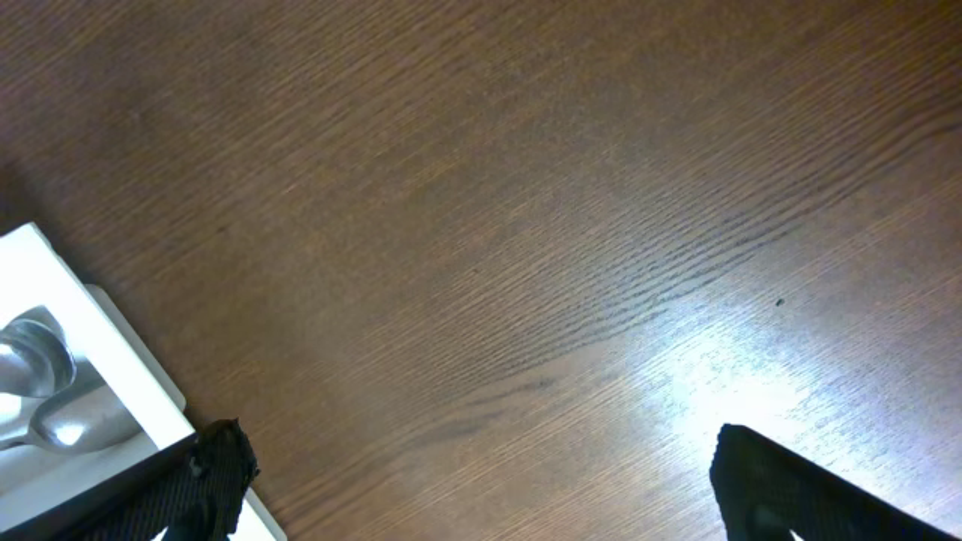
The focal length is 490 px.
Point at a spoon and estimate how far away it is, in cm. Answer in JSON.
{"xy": [81, 421], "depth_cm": 24.8}
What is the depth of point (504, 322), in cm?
27.3
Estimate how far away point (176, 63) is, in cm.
23.5
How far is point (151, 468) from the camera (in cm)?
7.1
